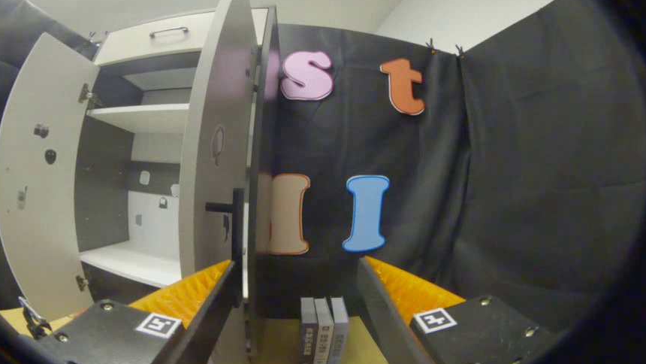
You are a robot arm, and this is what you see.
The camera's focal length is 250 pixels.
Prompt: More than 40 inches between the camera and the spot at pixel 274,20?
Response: No

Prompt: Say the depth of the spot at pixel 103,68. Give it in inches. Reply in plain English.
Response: The spot at pixel 103,68 sits 15.0 inches from the camera.

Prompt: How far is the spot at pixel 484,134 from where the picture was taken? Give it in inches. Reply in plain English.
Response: The scene depth at the spot at pixel 484,134 is 29.1 inches.

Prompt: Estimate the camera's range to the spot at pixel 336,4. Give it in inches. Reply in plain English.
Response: The distance from the camera to the spot at pixel 336,4 is 57.1 inches.

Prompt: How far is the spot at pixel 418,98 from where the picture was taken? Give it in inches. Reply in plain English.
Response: The z-distance from the camera to the spot at pixel 418,98 is 32.4 inches.

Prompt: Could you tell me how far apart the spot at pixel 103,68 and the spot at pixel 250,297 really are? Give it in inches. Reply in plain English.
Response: Measured in 3D, the distance from the spot at pixel 103,68 to the spot at pixel 250,297 is 30.1 inches.

